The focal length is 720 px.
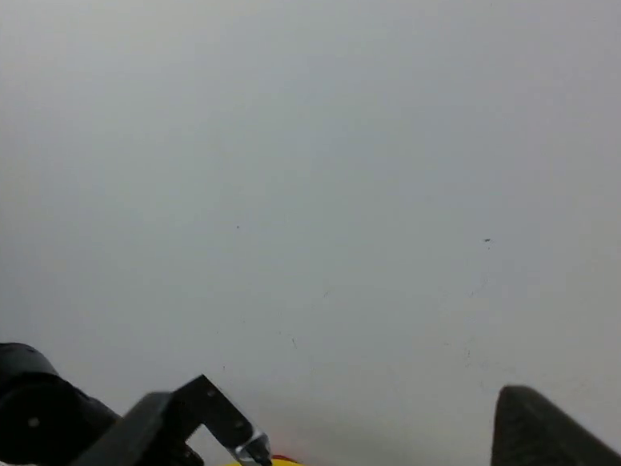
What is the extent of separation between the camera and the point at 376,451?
779mm

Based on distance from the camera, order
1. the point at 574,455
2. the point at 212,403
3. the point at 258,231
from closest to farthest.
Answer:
the point at 574,455 < the point at 212,403 < the point at 258,231

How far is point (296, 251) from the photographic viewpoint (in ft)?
2.354

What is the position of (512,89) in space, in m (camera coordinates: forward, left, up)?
(0.544, -0.150, 0.107)

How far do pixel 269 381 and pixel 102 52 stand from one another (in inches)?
15.50

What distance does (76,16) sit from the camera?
0.732 meters

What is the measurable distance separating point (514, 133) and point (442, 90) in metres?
0.066

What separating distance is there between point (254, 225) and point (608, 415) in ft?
1.213

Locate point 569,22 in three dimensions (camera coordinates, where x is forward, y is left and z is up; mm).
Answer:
(506, -178, 145)

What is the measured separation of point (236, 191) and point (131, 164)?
13.6 cm

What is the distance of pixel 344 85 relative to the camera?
613 mm

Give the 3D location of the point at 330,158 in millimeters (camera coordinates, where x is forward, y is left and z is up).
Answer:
(651, -18, 66)

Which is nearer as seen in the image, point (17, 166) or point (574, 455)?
point (574, 455)

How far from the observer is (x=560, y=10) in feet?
1.661

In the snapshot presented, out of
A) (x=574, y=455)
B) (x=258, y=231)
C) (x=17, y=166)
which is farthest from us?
(x=17, y=166)

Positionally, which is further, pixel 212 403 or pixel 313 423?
pixel 313 423

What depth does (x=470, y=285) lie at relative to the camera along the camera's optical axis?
63.3 centimetres

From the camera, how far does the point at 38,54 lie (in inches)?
30.82

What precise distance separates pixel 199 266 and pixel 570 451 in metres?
0.722

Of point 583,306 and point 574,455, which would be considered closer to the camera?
point 574,455

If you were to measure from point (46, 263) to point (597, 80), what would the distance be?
70.5 cm

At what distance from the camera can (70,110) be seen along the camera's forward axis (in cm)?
79.4

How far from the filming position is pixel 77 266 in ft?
2.973
